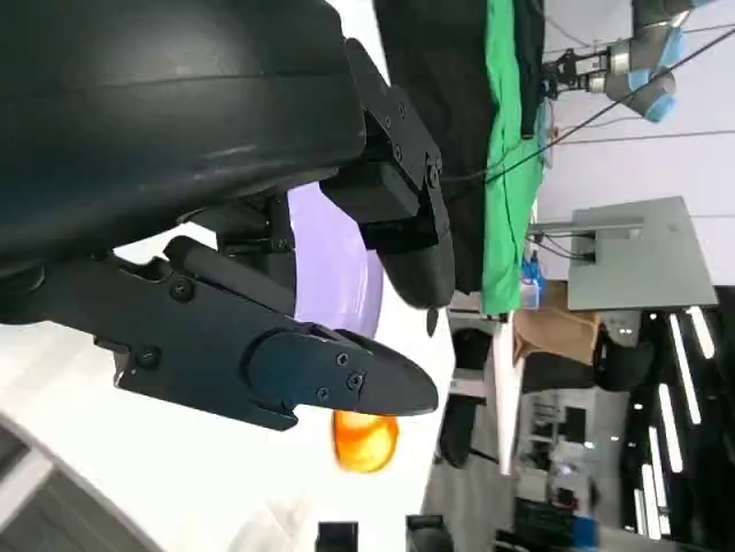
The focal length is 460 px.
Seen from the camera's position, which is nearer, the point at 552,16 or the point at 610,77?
the point at 610,77

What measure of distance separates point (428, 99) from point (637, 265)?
35.42 inches

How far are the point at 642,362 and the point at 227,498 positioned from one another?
1.827 meters

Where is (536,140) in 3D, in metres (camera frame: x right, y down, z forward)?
(0.461, -0.388, 1.272)

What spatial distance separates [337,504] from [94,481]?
283 millimetres

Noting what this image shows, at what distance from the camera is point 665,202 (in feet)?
4.940

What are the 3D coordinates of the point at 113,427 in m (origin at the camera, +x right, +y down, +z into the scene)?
(-0.128, 0.074, 0.221)

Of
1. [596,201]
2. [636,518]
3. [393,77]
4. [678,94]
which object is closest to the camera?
[393,77]

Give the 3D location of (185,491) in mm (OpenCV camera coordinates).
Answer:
(-110, 126, 263)

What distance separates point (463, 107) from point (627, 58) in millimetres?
557

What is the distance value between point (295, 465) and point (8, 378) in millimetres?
243

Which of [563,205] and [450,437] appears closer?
[450,437]

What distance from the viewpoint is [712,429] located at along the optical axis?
4472 millimetres

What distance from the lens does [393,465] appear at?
1.952ft

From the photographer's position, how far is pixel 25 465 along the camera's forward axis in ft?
2.572

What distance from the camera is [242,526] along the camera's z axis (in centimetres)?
31.0

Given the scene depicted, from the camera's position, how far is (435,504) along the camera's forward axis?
109.26 inches

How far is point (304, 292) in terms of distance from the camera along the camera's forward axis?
392 mm

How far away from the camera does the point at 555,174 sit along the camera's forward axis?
222.8cm

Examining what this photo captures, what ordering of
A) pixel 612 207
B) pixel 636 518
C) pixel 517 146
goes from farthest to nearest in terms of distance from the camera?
1. pixel 636 518
2. pixel 612 207
3. pixel 517 146

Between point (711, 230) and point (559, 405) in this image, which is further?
point (559, 405)

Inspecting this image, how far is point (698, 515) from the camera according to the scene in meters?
4.469

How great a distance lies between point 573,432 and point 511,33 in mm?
5095
